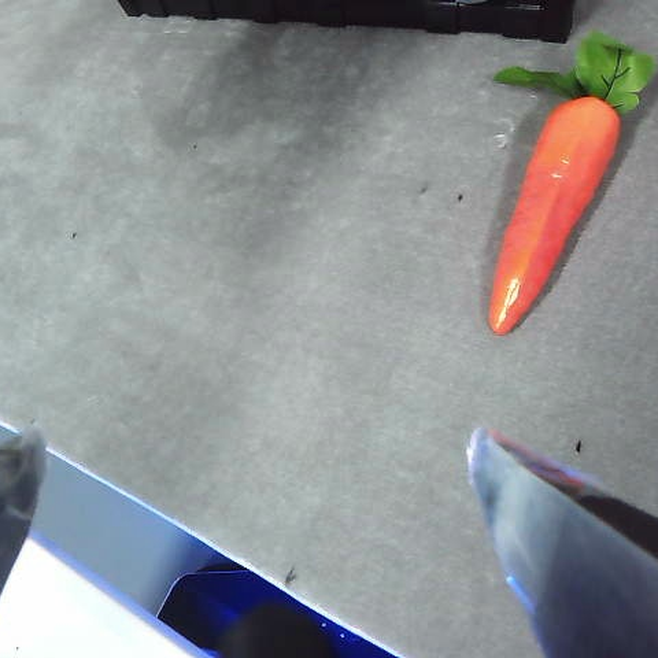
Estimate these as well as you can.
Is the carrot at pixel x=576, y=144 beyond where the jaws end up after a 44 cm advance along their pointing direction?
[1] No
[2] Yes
[1]
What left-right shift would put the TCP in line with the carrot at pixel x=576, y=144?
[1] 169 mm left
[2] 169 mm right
[2]
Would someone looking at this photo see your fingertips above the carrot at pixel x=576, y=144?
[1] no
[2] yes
[1]
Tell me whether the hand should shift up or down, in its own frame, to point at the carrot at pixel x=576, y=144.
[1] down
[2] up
[2]
